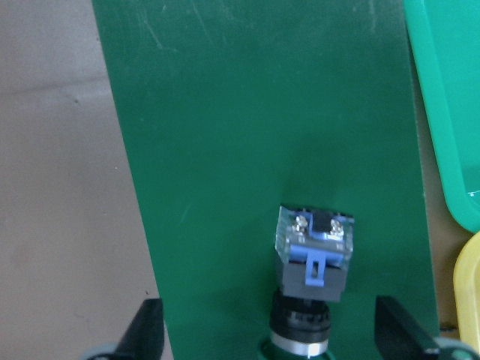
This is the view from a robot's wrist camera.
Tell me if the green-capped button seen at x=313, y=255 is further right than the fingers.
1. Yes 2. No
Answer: 1. Yes
